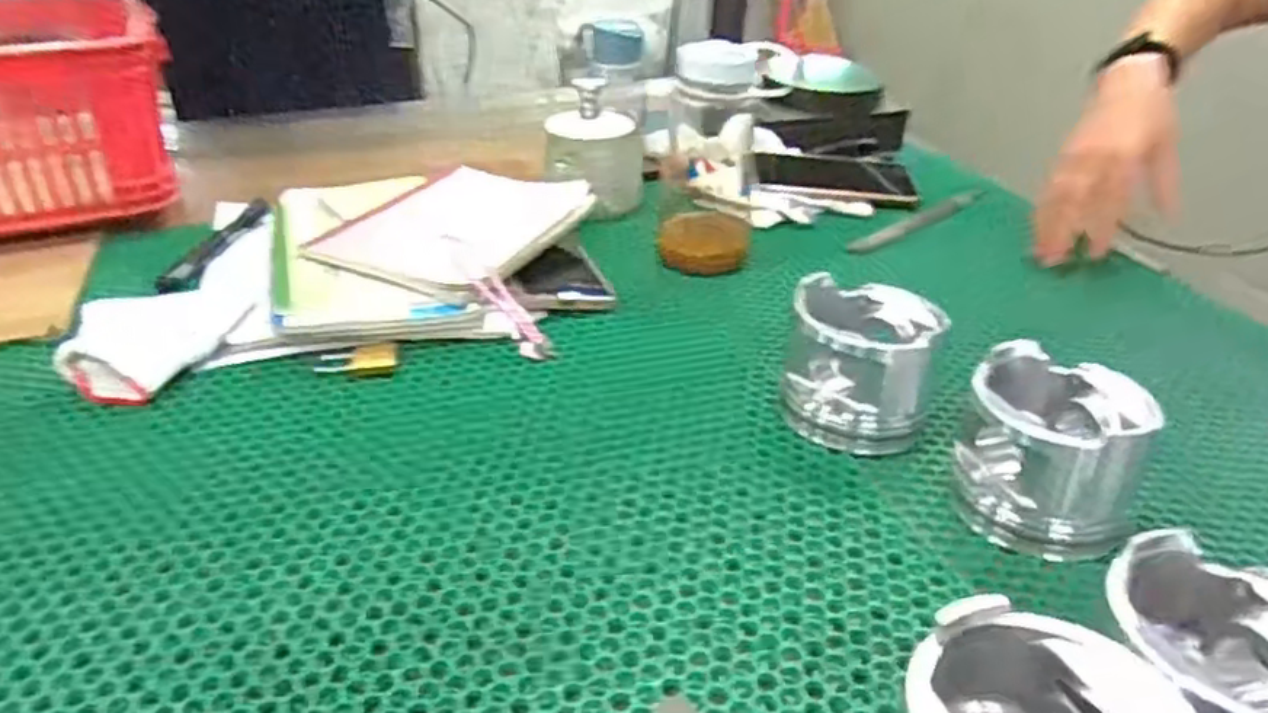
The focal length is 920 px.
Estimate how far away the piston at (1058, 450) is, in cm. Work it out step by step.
Edge pixels: (1082, 363), (1022, 553)
Real span ≈ 11.0 cm
Span in pixels = √((1082 - 1022)² + (553 - 363)²) = 199 px
Distance = focal length · real span / span in pixels = 920 · 11.0 / 199 = 50.9 cm
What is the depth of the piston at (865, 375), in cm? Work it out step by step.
Edge pixels: (878, 282), (842, 451)
Real span ≈ 10.9 cm
Span in pixels = √((878 - 842)² + (451 - 282)²) = 173 px
Distance = focal length · real span / span in pixels = 920 · 10.9 / 173 = 58.0 cm
